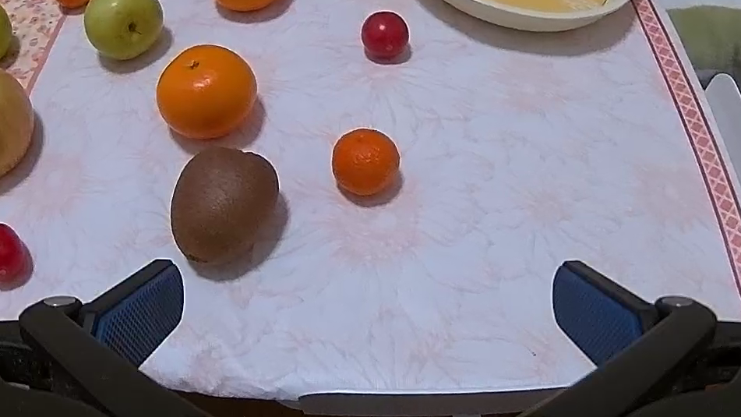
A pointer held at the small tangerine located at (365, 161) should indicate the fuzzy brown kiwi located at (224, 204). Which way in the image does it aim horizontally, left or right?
left

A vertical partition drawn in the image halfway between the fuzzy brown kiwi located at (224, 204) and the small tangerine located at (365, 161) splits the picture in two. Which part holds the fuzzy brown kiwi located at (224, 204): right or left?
left

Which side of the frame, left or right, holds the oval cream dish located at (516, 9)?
right

